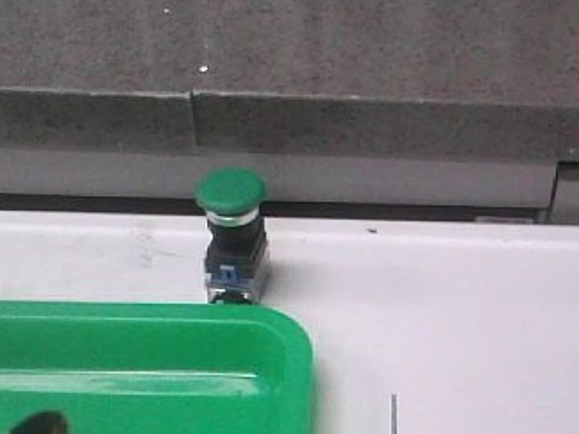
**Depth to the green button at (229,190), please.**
48.0 cm

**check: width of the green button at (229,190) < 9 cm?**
yes

